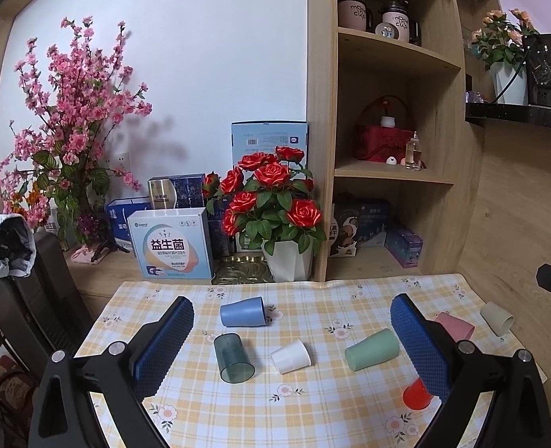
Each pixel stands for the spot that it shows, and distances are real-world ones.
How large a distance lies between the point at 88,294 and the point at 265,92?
3.433 ft

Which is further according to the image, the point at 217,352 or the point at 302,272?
the point at 302,272

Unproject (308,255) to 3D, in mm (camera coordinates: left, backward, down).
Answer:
(-97, -717, 92)

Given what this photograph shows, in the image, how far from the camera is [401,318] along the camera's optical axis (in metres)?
0.094

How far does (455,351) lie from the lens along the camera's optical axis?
5.9 centimetres

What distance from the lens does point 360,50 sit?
562 millimetres

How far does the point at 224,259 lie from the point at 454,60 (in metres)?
1.109

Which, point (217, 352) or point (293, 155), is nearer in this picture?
point (217, 352)

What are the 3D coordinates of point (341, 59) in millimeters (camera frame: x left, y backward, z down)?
(-217, -678, -569)

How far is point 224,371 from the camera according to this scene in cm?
39.7

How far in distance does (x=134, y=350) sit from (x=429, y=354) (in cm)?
10.7

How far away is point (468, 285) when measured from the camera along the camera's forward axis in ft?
2.151

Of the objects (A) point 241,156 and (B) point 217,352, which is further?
(A) point 241,156

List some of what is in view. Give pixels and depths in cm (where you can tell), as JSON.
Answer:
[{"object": "dark teal clear cup", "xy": [233, 357]}, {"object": "black chair", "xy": [34, 299]}, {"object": "pink cup", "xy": [454, 325], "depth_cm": 44.3}, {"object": "green cup", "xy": [373, 350], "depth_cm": 42.5}, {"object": "checked tablecloth", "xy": [292, 418], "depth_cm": 34.2}, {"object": "beige cup", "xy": [497, 317]}]

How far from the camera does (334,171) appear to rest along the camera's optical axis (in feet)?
1.970

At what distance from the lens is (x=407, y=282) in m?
0.719

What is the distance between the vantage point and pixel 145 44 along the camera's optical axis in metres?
0.735

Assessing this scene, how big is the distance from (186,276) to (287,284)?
36.2cm
